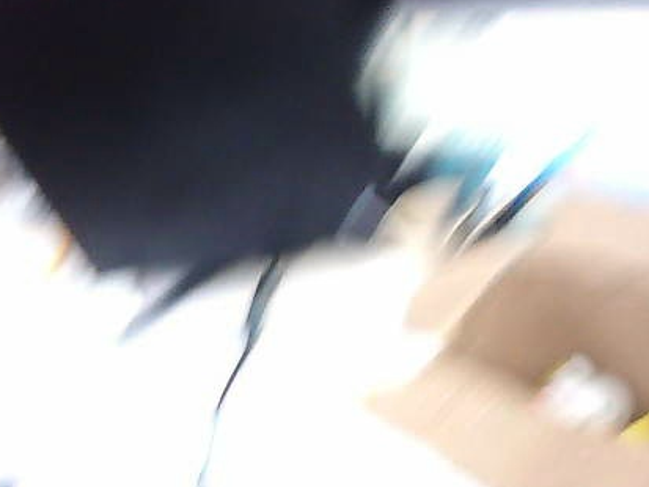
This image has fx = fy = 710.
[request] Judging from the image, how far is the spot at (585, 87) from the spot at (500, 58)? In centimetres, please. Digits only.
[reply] 8.0
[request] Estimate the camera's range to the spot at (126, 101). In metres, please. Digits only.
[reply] 0.626
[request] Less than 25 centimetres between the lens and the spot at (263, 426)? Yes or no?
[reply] no
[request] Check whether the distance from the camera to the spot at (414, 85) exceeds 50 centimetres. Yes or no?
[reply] yes
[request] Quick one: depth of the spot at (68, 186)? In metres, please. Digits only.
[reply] 0.697
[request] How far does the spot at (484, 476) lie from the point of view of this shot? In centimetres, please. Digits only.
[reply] 31.1
